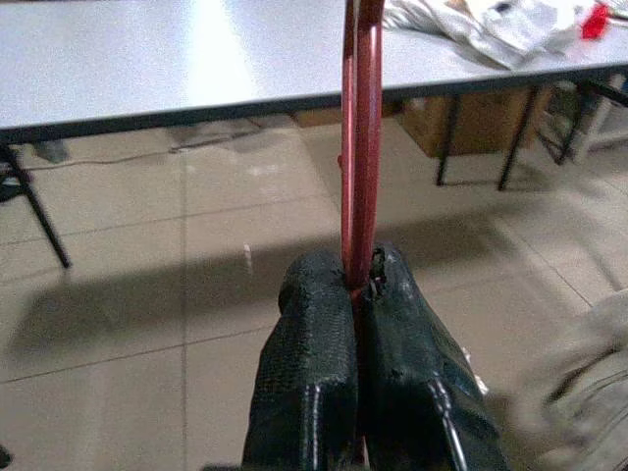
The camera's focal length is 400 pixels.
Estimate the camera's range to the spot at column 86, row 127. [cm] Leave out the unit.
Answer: 41.6
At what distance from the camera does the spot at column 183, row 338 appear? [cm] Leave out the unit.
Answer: 100.3
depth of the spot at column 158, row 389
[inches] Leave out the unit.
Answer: 35.6
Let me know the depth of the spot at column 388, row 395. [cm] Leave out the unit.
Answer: 6.0
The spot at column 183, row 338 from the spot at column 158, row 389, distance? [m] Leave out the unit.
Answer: 0.136
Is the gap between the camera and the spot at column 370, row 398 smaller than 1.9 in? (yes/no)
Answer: No.
